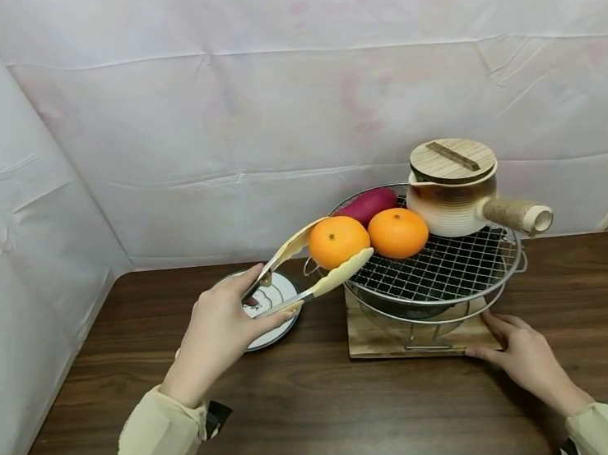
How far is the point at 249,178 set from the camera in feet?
1.95

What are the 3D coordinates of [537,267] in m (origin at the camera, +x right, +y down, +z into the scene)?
(0.406, 0.076, 0.673)

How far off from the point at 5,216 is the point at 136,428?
35.7cm

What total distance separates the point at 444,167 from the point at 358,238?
0.455 feet

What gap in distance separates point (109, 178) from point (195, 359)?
0.37m

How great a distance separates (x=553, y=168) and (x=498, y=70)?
21.5cm

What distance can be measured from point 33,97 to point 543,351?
726 millimetres

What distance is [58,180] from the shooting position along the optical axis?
545 mm

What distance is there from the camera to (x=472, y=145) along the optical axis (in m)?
0.48

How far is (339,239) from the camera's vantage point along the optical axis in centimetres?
44.7

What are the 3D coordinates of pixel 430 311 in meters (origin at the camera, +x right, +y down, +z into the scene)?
(0.181, 0.133, 0.559)

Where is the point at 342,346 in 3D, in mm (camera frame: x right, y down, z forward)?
(60, 205, 606)

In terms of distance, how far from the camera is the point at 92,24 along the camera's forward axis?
1.372ft

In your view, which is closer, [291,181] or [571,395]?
[571,395]

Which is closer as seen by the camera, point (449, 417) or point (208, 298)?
point (208, 298)

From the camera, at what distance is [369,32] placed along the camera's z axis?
16.83 inches

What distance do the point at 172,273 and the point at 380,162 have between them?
50.9 cm

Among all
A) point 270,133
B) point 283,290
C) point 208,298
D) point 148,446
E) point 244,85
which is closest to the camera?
point 148,446

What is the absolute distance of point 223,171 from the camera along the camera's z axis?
22.96 inches

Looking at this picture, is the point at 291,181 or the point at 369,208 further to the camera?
the point at 291,181

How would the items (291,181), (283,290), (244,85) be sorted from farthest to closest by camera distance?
(283,290)
(291,181)
(244,85)

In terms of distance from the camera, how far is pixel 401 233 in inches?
18.51

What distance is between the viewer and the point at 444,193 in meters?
0.47
